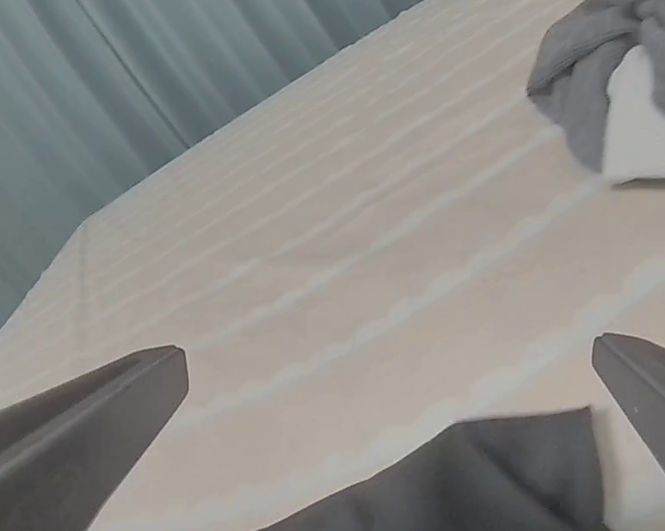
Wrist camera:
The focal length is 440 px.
Which is further off, the point at column 402, row 320 or the point at column 15, row 11?

The farther one is the point at column 15, row 11.

Report the point-to-point distance between the point at column 402, row 320 and the point at column 97, row 359. In centimeters, please.

Roughly 37.2 centimeters.

From the camera, how far is the point at column 112, row 208, in centimeters?

Around 113.8 centimeters.

What is the depth value of the point at column 246, row 119, in centimeters?

Looks like 98.5 centimeters.

Depth reading at the point at column 556, row 450, in centimeters?

About 15.2 centimeters.

